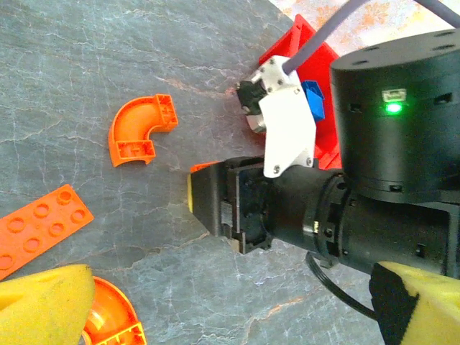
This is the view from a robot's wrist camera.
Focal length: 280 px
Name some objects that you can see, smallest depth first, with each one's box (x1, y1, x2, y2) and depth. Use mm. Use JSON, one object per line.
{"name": "orange curved toy block", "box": [0, 185, 93, 280], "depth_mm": 178}
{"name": "orange curved toy block", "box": [83, 277, 147, 345], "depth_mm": 187}
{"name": "orange curved toy block", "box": [109, 94, 178, 167], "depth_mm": 247}

